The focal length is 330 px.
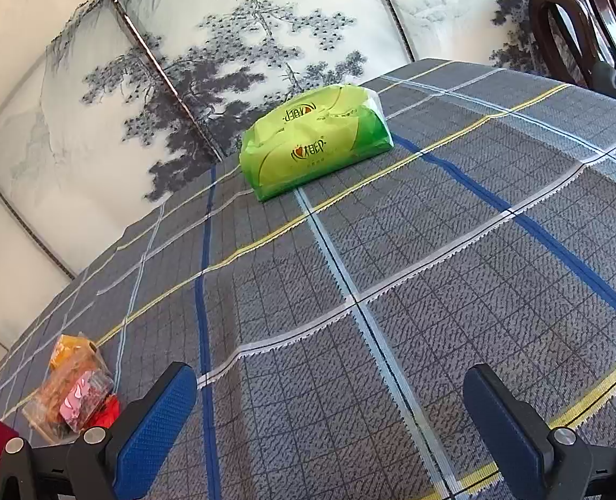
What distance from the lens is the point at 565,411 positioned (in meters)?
0.083

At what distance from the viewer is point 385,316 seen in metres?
0.159

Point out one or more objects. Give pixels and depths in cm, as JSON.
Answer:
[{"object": "green tissue pack", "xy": [317, 143], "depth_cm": 27.5}]

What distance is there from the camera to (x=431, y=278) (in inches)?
6.36

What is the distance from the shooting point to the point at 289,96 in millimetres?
633

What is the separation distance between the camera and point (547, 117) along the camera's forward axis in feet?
0.701

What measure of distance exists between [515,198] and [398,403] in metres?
0.140

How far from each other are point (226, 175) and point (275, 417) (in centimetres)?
37.9

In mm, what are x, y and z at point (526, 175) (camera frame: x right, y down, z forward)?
(143, -52, 179)

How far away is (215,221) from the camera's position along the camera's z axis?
347mm

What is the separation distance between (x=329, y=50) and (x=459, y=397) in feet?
2.264

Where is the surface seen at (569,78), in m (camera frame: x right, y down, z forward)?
(0.729, -0.511, 0.621)

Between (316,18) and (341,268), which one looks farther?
(316,18)

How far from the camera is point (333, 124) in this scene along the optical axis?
0.894ft

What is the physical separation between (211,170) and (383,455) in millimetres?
491

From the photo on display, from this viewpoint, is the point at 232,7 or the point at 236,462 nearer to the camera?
the point at 236,462

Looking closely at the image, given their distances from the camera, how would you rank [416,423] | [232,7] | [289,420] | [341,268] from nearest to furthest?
1. [416,423]
2. [289,420]
3. [341,268]
4. [232,7]

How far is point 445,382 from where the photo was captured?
11.9 centimetres
